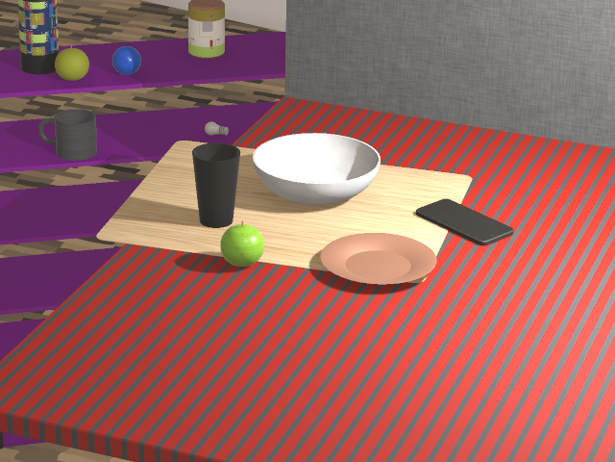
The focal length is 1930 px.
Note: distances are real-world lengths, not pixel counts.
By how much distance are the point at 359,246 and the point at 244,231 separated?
182 mm

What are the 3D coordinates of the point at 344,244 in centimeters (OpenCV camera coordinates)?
(5.4, 2.0, 280.2)

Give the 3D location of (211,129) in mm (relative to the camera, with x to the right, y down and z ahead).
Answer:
(-196, -208, 3964)

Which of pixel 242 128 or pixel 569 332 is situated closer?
pixel 569 332

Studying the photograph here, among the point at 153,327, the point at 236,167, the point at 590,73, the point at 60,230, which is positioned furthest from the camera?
the point at 60,230

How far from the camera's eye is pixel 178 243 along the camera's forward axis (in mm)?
2821

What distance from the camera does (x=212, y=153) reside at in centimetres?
288.1

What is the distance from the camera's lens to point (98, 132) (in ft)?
13.07

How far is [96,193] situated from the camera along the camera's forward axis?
13.404 ft

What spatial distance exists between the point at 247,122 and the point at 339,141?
1017mm

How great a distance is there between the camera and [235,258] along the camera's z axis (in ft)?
8.96

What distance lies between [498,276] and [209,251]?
0.42 meters

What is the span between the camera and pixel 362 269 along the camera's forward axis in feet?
9.02

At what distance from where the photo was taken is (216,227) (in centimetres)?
287.2

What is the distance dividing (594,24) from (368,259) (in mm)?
649

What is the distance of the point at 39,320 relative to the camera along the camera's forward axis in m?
4.23

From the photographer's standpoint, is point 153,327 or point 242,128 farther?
point 242,128

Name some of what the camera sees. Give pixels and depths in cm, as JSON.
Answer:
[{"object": "bowl", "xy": [316, 166], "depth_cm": 304.9}, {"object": "cup", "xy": [216, 183], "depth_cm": 283.4}]
